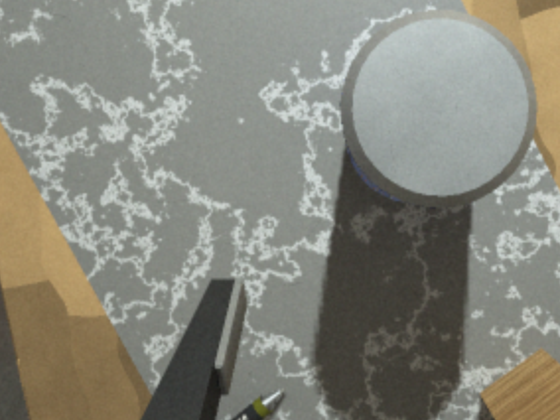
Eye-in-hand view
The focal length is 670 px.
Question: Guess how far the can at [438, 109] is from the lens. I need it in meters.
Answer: 0.213 meters

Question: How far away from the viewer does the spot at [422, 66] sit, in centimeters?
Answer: 21.3 centimeters

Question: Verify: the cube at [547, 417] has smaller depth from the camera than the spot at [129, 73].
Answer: yes

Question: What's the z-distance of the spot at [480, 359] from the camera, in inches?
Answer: 13.1 inches

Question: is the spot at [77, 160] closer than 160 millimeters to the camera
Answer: no

